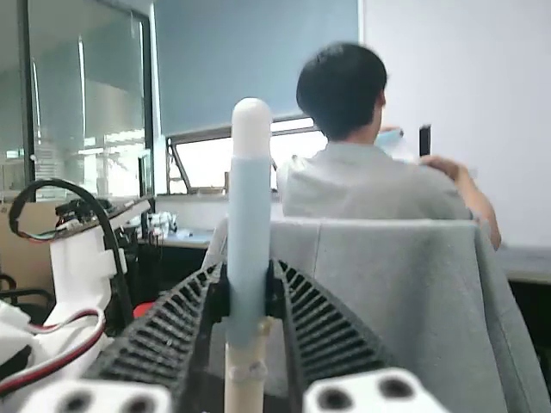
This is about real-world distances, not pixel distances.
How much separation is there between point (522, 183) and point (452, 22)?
67.9cm

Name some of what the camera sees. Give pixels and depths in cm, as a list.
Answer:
- pen (250, 198): 12.5 cm

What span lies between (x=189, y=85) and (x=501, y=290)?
7.059 ft

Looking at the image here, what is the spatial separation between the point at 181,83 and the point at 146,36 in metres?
0.51

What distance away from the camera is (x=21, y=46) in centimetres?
217.5

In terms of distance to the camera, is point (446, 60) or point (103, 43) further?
point (103, 43)

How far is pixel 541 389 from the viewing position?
499mm

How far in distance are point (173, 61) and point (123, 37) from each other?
421mm

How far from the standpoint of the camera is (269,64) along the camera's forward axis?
2.03 m

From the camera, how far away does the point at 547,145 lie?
137.8 centimetres

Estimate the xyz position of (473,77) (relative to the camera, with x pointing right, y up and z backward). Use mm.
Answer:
(783, 476, -1509)

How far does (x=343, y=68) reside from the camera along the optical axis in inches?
26.93

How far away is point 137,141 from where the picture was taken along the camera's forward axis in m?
2.58

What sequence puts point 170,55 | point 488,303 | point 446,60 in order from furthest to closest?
point 170,55
point 446,60
point 488,303

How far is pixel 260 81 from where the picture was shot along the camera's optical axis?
2.06m

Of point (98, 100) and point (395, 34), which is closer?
point (395, 34)

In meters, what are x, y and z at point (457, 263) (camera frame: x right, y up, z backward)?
(0.252, -0.083, -0.527)

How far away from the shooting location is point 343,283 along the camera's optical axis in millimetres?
564
